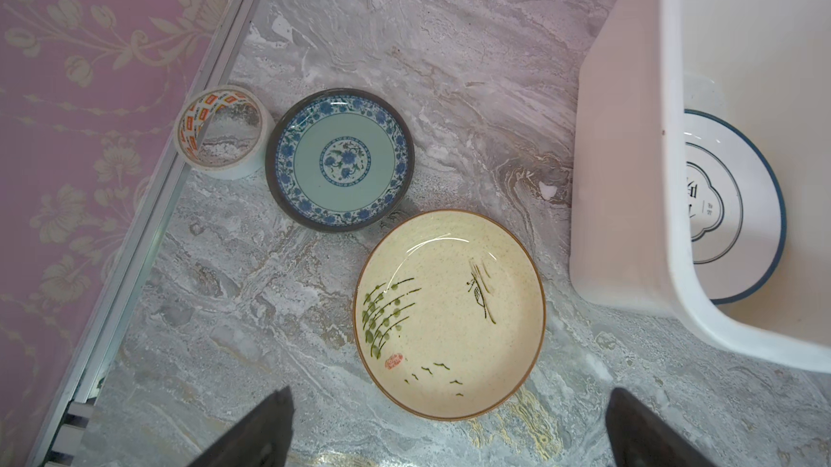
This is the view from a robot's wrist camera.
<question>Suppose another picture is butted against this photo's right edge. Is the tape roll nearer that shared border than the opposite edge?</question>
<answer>no</answer>
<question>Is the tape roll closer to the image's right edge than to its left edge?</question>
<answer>no</answer>
